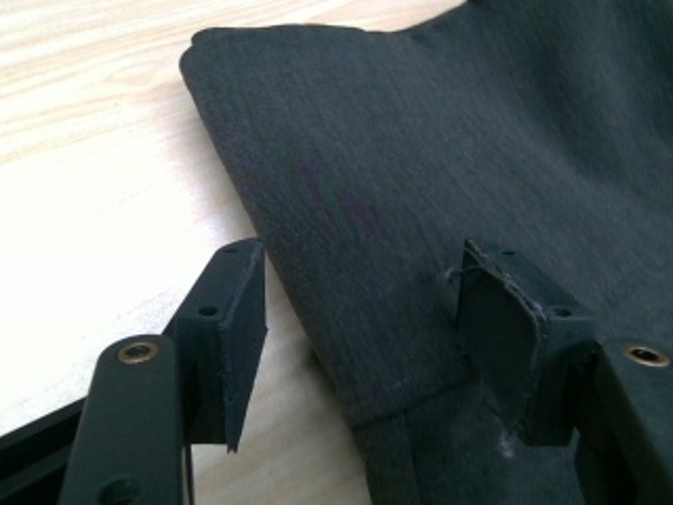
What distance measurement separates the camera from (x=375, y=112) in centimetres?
16.6

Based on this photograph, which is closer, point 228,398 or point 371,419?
point 228,398

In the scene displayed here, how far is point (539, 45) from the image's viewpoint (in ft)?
0.612

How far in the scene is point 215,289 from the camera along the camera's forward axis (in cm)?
8.1

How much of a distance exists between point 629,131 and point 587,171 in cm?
2.5

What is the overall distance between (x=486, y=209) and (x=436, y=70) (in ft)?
0.220

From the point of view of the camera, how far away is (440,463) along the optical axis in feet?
0.311

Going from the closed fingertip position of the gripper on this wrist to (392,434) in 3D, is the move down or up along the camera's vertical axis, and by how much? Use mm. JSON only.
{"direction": "down", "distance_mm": 31}

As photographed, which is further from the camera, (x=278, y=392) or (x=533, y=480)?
(x=278, y=392)

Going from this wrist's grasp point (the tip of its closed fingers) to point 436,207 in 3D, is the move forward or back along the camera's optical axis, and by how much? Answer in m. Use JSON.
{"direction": "forward", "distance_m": 0.035}

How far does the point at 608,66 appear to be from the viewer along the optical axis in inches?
7.27

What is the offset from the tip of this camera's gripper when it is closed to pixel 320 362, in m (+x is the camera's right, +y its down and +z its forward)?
(-0.011, 0.020, 0.000)

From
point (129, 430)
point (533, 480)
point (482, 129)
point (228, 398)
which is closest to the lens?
point (129, 430)

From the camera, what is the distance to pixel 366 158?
0.155m

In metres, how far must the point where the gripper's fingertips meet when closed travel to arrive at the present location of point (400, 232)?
0.031

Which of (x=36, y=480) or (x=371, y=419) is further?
(x=371, y=419)

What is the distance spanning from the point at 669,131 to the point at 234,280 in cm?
18.8

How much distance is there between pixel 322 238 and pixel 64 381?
7.7 cm

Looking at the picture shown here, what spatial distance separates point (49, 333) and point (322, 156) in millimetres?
94

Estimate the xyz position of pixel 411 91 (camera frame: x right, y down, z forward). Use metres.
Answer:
(0.028, -0.062, 0.175)

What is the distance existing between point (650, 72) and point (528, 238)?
0.103m

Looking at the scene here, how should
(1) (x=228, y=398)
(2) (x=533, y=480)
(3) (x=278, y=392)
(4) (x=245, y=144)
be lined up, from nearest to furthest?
(1) (x=228, y=398)
(2) (x=533, y=480)
(3) (x=278, y=392)
(4) (x=245, y=144)

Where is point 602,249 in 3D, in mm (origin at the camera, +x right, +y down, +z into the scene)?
(88, -1, 153)

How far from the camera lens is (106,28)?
0.570 ft

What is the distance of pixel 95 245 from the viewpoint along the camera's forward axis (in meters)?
0.132

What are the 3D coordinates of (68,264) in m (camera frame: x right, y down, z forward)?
(-0.077, 0.003, 0.128)

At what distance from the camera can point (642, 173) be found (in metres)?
0.176
